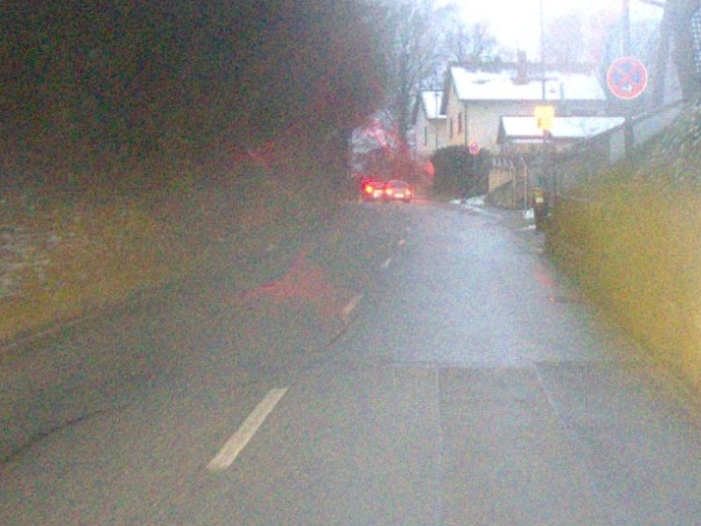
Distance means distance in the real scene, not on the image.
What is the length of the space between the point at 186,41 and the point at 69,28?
249 inches

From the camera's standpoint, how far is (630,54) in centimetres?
2334

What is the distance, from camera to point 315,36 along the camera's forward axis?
116 feet

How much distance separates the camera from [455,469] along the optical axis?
852 centimetres

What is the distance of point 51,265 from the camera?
17.8m

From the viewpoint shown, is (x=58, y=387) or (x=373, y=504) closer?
(x=373, y=504)

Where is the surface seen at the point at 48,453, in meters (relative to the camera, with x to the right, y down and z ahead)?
(-1.72, 1.03, 9.30)

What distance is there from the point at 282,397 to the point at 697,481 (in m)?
3.77

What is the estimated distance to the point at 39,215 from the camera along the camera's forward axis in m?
19.3

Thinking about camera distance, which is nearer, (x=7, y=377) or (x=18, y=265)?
(x=7, y=377)

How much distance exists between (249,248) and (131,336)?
1629 cm

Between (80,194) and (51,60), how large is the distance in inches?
96.7

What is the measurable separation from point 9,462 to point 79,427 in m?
1.10

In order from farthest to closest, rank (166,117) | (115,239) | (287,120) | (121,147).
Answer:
1. (287,120)
2. (166,117)
3. (121,147)
4. (115,239)

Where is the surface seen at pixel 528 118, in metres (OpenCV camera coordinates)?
(6.20, -4.81, 54.98)

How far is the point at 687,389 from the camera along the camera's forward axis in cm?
1091

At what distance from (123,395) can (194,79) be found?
20.2m

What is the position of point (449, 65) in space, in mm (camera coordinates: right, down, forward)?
(3446, -6550, 54922)

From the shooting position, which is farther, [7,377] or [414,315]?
[414,315]

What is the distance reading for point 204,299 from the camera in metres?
21.1

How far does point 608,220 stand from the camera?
819 inches

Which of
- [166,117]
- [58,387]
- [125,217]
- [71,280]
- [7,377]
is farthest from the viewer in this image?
[166,117]

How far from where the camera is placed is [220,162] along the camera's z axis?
35.2 meters
